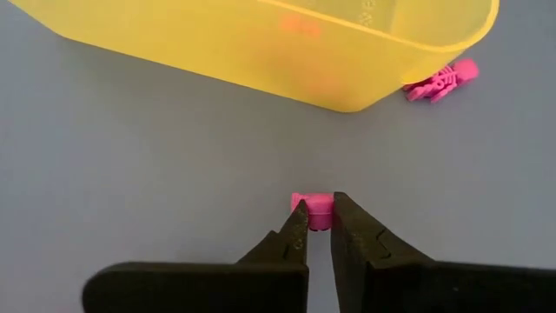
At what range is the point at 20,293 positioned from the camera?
111 millimetres

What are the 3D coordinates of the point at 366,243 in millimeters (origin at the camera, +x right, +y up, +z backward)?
(20, -20, -66)

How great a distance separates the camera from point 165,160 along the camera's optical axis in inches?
4.98

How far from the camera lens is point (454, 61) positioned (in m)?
0.149

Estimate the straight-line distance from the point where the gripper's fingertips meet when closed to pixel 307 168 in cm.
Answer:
2.6

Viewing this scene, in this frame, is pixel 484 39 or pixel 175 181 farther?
pixel 484 39

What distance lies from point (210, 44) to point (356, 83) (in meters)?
0.054

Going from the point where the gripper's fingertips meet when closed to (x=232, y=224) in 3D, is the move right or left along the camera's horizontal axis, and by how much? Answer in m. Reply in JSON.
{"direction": "left", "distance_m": 0.031}

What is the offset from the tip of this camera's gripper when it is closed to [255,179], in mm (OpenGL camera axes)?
(-21, 10, -19)

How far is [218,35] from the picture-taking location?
9.2 cm

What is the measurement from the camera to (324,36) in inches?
3.04

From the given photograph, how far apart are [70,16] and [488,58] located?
0.198 meters

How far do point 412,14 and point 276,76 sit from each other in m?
0.074

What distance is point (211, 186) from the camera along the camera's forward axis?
126 millimetres

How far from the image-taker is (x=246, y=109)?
134mm

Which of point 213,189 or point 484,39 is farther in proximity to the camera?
point 484,39

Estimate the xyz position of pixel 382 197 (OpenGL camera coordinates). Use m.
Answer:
(0.048, -0.018, -0.131)

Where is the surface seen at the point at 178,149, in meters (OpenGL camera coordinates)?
(-0.046, 0.004, -0.128)

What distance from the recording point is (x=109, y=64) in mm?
133

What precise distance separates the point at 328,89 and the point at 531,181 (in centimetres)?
11.6

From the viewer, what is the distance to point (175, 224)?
12.1 centimetres

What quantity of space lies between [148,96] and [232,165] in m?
0.052

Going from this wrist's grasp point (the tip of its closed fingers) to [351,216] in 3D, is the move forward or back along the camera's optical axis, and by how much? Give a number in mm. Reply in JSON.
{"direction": "back", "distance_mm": 26}

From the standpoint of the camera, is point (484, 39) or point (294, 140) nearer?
point (294, 140)

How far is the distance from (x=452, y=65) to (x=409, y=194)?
0.221ft
